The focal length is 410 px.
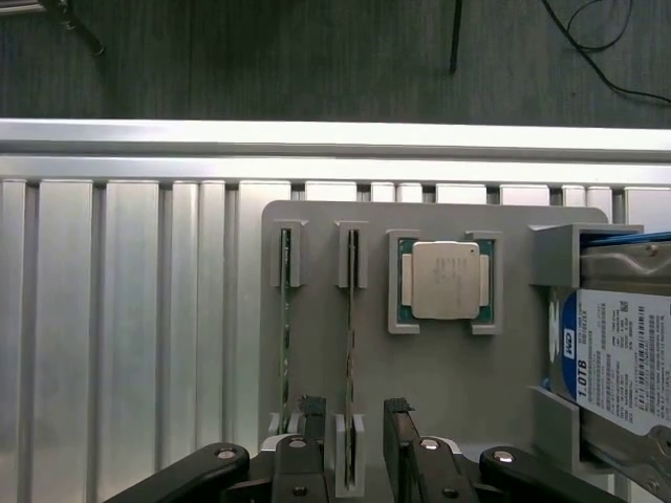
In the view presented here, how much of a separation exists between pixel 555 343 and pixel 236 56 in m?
1.109

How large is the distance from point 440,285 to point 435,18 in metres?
1.142

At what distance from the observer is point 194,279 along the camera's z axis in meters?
0.247

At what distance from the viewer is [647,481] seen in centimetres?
16.6

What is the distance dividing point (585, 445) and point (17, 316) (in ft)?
1.056

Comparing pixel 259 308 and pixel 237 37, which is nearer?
pixel 259 308

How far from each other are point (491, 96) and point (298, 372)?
3.655 feet

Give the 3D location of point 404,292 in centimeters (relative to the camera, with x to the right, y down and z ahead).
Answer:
(3.9, 2.0, 23.0)

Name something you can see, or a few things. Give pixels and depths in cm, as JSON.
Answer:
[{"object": "matt grey holder", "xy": [440, 388], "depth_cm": 24.0}, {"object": "square silver processor", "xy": [445, 278], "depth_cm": 22.9}, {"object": "ram", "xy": [352, 315], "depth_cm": 22.8}, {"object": "hard drive", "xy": [619, 362], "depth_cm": 18.1}]

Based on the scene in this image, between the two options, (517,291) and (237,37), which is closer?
(517,291)

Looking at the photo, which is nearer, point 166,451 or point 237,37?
point 166,451

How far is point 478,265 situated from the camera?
0.755 ft

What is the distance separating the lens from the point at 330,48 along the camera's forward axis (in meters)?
1.106

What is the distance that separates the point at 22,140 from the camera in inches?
9.63

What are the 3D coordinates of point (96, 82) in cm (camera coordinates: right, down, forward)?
(-62.4, -45.8, 107.2)

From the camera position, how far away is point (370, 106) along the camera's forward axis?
1.104m

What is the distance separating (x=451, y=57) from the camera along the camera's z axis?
1.104m

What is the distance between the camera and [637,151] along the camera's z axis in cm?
25.8
